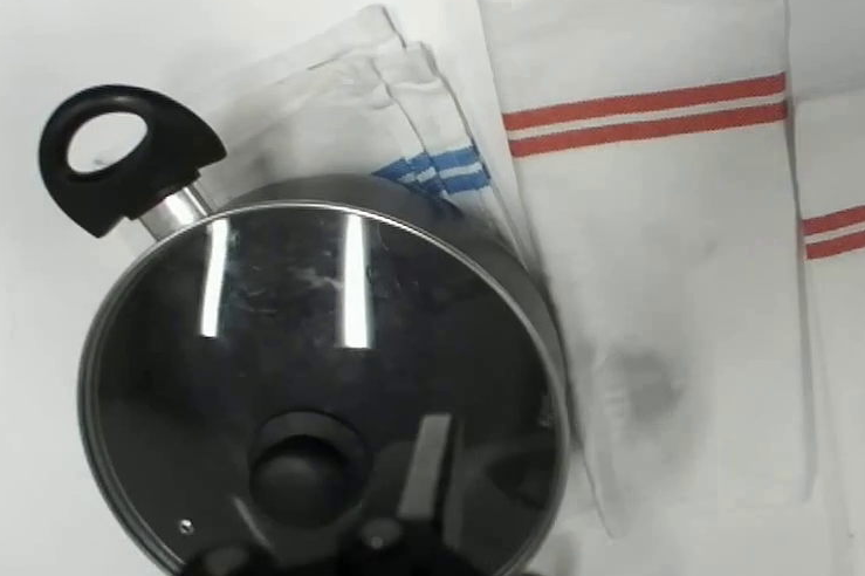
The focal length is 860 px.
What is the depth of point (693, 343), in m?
0.513
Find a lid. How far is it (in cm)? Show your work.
Position in the image: (303, 329)
Endpoints: (82, 385), (549, 389)
Apparent size = √((549 − 82)² + (389 − 385)²) = 467 px
True size ≈ 23.6 cm
Depth = focal length × true size / apparent size = 860 × 23.6 / 467 = 43.5 cm
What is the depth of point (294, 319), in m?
0.403
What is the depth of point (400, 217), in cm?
39.5
